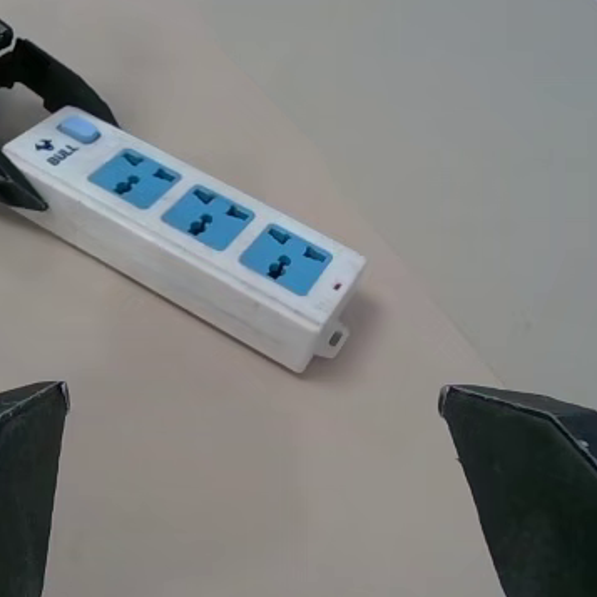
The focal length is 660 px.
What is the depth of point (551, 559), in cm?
7.5
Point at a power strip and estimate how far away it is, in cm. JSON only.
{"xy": [266, 278], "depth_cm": 29.4}
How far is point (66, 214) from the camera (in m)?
0.317
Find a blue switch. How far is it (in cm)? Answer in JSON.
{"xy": [76, 127], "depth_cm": 33.2}
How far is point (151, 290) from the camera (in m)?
0.320
